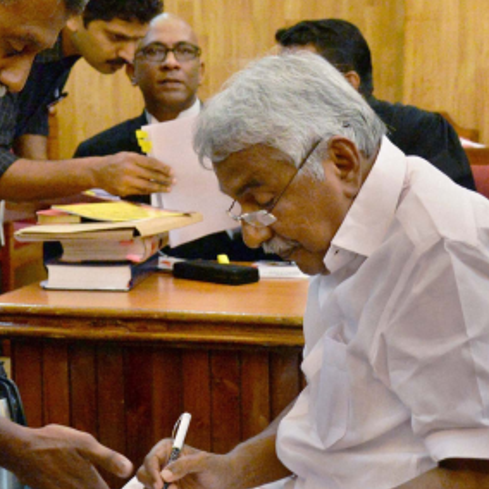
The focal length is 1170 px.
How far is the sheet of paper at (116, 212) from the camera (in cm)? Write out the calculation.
Endpoints: (59, 212), (174, 212)
True size ≈ 25.4 cm
Size in the image = 174 - 59 = 115 px
Depth = focal length * true size / size in the image = 1170 * 25.4 / 115 = 258.4 cm
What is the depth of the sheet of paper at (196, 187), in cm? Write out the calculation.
Endpoints: (168, 121), (203, 237)
True size ≈ 27.8 cm
Size in the image = sqrt((203 - 168)^2 + (237 - 121)^2) = 121 px
Depth = focal length * true size / size in the image = 1170 * 27.8 / 121 = 268.8 cm
